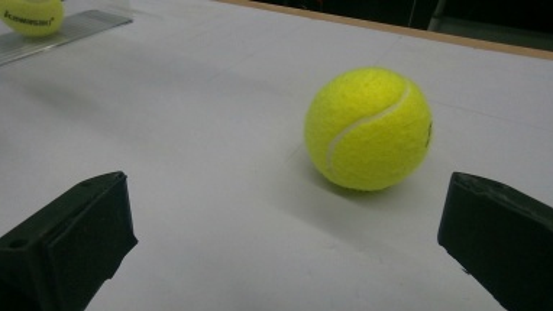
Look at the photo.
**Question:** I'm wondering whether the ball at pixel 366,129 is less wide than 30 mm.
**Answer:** No

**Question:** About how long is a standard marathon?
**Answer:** About 42.2 kilometres.

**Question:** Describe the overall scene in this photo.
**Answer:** A bright yellow-green ball with a curved seam rests on a pale, flat surface. Another ball with printed lettering is partly visible at the top left, beside a clear or shiny flat strip. Two dark gripper fingers reach in from the lower left and right edges.

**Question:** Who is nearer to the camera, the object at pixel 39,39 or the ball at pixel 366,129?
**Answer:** The ball

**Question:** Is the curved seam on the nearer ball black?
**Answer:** No, it's white.

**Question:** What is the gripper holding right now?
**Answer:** The gripper isn't holding anything, as its fingers are open and empty.

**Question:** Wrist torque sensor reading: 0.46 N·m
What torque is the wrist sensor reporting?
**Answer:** The wrist sensor reports a torque of 0.46 N·m.

